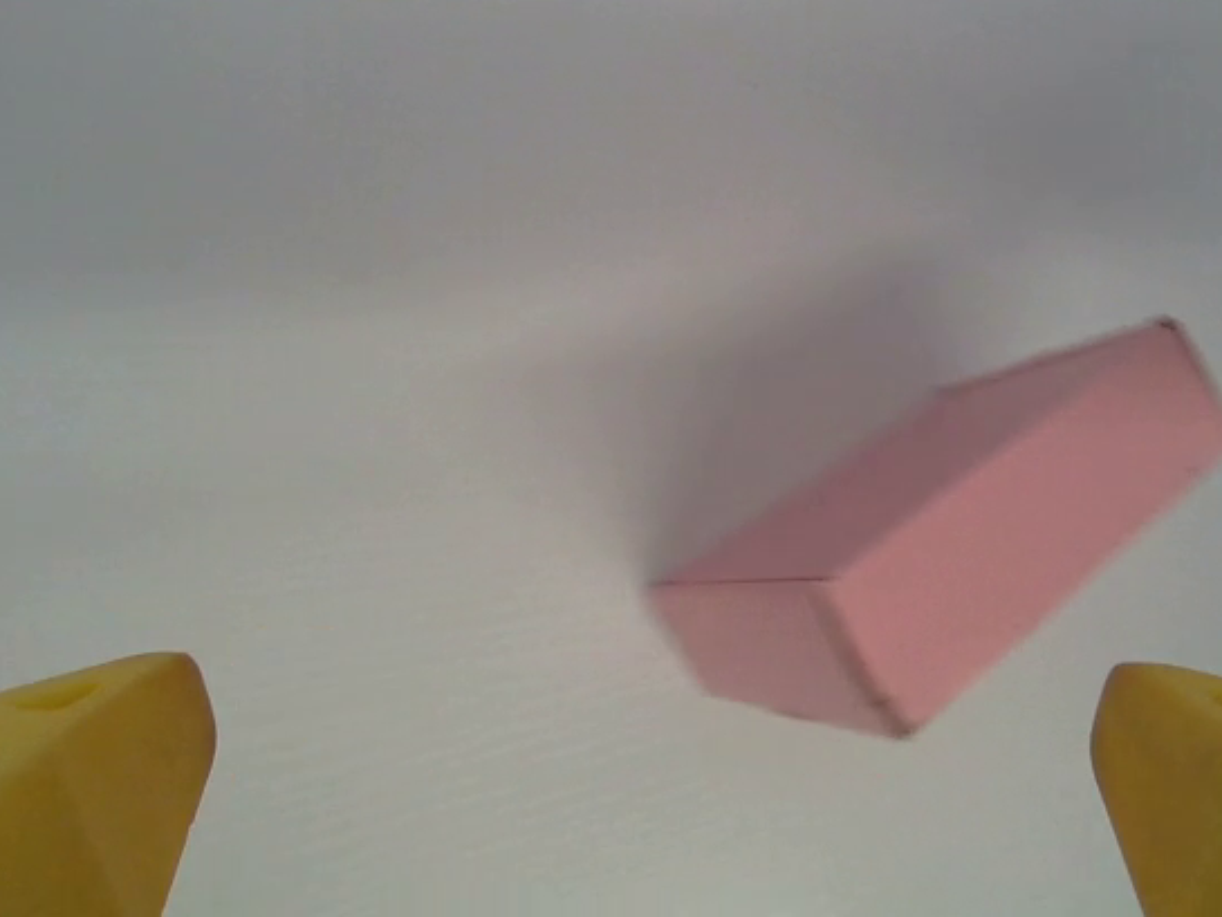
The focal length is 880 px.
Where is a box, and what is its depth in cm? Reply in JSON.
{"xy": [951, 528], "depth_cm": 22.3}
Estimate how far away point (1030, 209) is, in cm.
40.9
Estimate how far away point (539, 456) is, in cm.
29.1
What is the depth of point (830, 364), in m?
0.34
